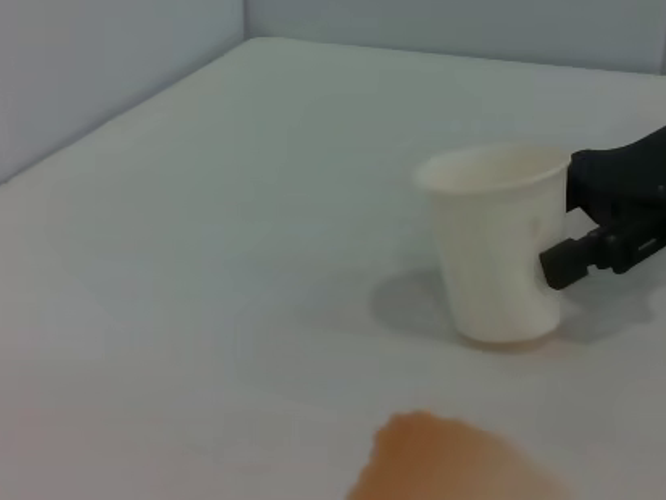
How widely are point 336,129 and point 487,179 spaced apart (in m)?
0.27

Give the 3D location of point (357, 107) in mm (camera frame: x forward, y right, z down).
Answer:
(779, 19, -114)

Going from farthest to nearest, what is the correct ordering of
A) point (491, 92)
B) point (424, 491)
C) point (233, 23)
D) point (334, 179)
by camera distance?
point (233, 23) → point (491, 92) → point (334, 179) → point (424, 491)

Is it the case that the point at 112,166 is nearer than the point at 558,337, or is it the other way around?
the point at 558,337

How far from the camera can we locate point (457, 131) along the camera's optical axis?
0.73 meters

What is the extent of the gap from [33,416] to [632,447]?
254mm

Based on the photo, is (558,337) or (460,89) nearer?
(558,337)

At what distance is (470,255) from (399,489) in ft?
0.39

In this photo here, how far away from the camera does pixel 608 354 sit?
476mm

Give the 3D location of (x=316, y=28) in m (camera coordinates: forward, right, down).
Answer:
(0.928, -0.015, -0.212)

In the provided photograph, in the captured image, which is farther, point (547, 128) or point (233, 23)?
point (233, 23)

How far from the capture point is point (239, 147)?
2.299 ft

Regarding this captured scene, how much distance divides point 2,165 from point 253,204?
16.8 cm

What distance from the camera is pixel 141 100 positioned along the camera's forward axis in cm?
78.5

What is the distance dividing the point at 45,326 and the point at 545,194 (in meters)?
0.25

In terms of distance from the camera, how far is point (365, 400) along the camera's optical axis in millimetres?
441

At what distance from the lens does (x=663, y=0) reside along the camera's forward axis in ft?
2.72

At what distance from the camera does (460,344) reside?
48.2 centimetres

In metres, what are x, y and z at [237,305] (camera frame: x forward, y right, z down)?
(0.511, -0.049, 0.029)

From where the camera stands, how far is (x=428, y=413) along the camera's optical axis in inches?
17.08

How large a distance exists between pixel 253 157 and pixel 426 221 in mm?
150

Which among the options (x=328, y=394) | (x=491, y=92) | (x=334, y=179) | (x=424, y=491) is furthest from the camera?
(x=491, y=92)

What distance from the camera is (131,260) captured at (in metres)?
0.55
